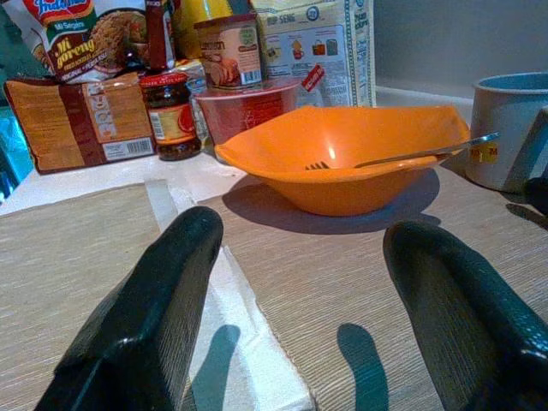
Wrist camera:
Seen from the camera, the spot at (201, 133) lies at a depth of 46.9 cm.
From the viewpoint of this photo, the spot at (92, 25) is 42.0 cm away.
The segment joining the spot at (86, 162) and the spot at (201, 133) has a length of 16.7 cm.
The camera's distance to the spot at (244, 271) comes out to 22.6 cm.
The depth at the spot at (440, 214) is 26.0 cm.
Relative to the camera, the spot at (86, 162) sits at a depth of 47.4 cm.
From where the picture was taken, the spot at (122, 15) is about 41.7 cm away.
